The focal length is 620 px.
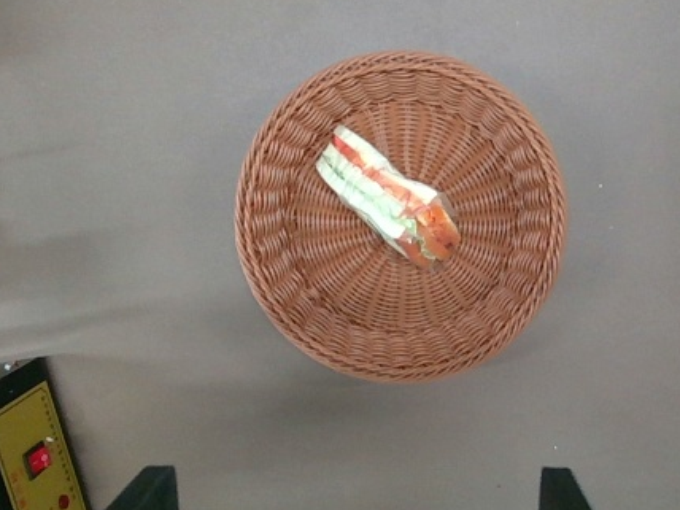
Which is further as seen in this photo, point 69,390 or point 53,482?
point 69,390

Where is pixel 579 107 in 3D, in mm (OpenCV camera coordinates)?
(225, -139, 563)

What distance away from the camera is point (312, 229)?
594mm

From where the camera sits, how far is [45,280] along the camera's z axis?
2.077ft

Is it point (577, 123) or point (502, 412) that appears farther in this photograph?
point (502, 412)

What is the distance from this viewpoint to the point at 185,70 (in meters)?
0.591

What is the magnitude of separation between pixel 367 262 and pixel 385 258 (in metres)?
0.017

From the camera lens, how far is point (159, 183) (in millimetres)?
609

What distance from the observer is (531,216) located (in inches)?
21.64

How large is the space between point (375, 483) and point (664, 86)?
0.488 m

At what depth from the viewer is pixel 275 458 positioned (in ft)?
2.110

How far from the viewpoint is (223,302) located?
2.040 feet

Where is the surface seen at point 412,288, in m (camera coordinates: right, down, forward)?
(0.071, 0.032, 0.591)

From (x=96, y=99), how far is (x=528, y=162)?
0.401 m

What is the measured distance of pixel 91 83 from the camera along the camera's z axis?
1.971ft

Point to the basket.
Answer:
[294,296]

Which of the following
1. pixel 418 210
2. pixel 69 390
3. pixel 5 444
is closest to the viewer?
pixel 418 210

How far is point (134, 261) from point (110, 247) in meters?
0.026
